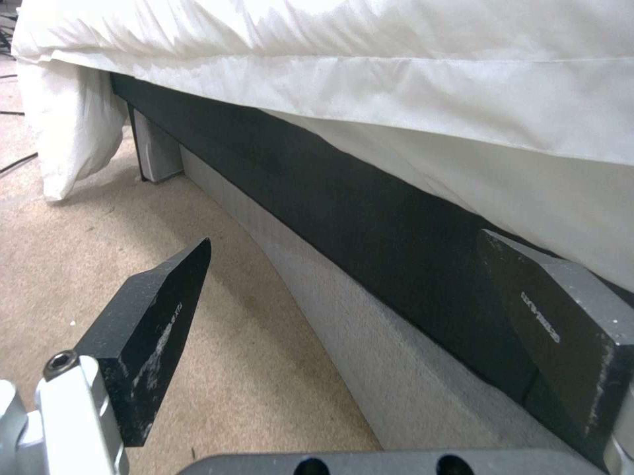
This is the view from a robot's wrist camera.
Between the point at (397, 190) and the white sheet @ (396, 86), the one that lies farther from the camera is the point at (397, 190).
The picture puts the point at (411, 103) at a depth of 22.5 cm.
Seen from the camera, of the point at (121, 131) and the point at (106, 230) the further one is the point at (121, 131).
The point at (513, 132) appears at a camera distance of 18.3 cm.
